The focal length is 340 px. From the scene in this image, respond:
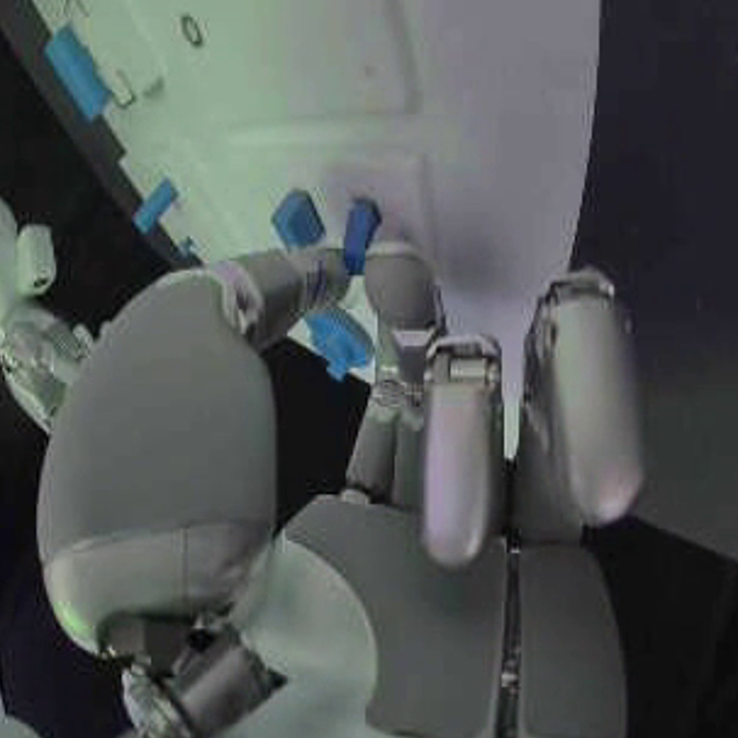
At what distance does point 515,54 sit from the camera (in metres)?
0.061

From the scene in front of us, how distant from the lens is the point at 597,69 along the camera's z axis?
0.173 ft

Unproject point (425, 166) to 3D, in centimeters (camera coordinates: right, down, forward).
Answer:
(2.0, -5.3, 10.0)

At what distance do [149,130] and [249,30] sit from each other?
0.519ft

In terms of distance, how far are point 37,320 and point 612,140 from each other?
417 mm

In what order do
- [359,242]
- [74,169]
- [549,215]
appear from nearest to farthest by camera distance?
[549,215] → [359,242] → [74,169]

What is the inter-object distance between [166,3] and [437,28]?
115mm

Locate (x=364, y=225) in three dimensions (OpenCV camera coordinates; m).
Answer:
(-0.001, -0.043, 0.117)

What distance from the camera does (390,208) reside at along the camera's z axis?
0.390 ft

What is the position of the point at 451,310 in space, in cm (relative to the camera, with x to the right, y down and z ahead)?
(3.8, -2.1, 14.9)

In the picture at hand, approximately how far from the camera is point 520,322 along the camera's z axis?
5.15 inches

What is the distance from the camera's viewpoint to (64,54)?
11.1 cm

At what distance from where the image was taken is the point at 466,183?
0.097m

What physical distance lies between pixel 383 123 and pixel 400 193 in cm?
2.3

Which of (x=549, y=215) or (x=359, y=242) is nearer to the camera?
(x=549, y=215)

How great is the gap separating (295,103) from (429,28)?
55 millimetres

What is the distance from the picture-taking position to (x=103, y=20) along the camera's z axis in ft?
0.293

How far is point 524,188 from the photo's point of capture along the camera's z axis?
0.087 m

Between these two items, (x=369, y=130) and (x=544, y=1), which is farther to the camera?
(x=369, y=130)

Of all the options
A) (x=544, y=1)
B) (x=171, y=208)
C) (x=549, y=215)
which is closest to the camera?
(x=544, y=1)

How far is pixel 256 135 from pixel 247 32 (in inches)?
1.81

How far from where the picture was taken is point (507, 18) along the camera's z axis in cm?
5.5

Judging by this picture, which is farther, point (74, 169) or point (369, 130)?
point (74, 169)
